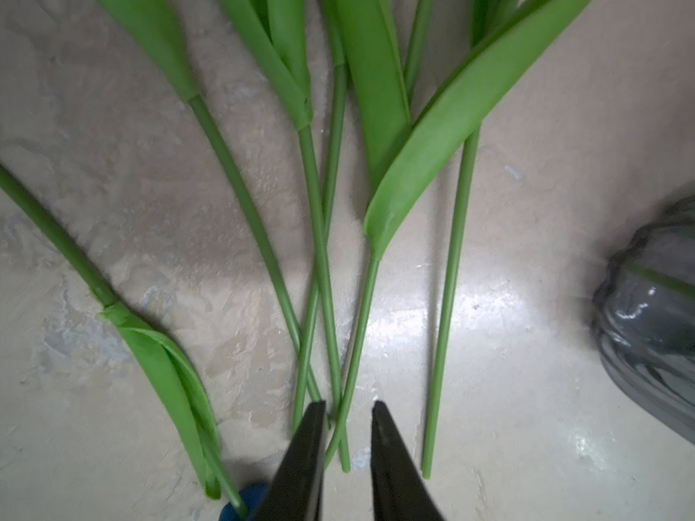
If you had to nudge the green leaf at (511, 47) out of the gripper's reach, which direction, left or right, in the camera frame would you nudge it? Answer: right
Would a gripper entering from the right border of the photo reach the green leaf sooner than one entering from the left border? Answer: yes
